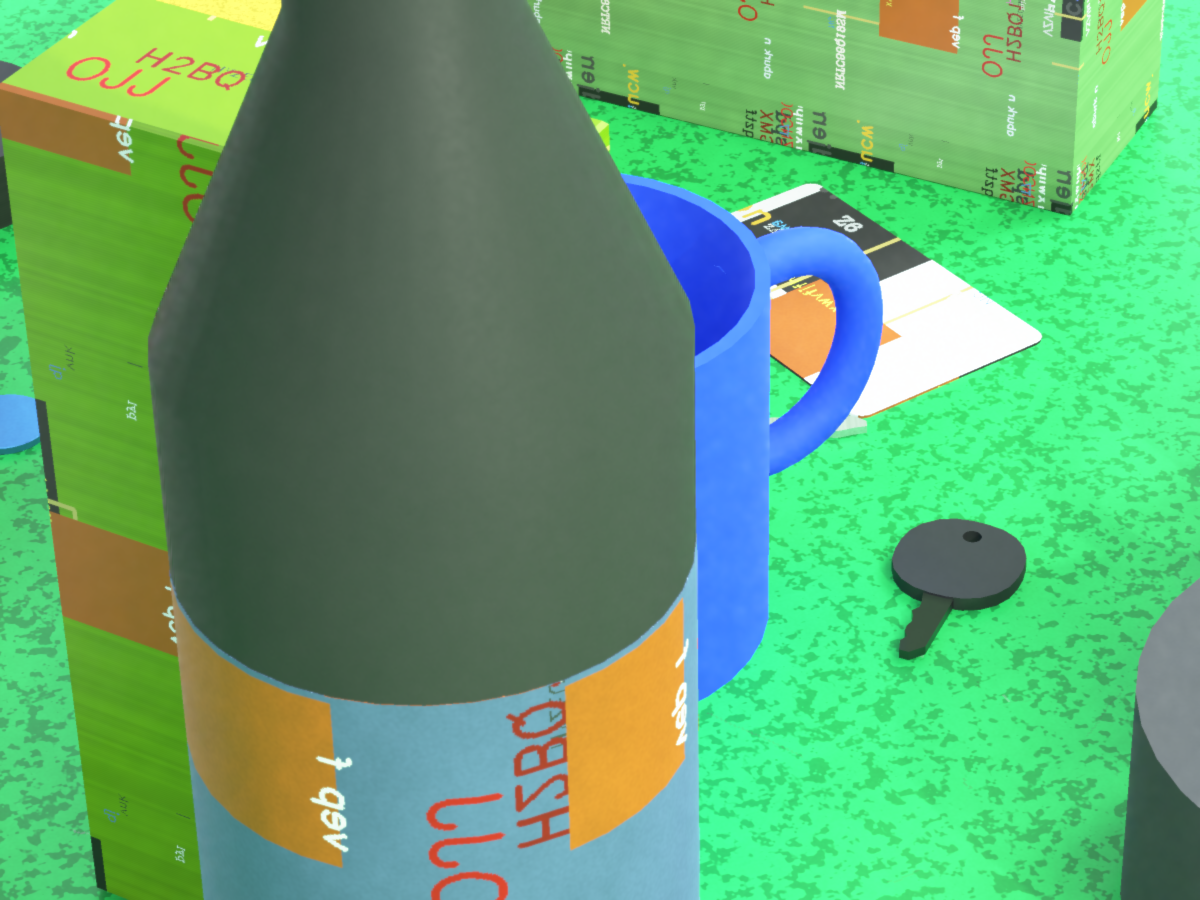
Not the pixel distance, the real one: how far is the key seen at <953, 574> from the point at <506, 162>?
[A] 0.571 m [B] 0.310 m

[B]

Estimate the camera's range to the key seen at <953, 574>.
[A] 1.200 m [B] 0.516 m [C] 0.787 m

[C]

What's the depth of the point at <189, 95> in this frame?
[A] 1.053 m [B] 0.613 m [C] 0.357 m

[B]

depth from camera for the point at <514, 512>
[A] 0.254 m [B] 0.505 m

[B]

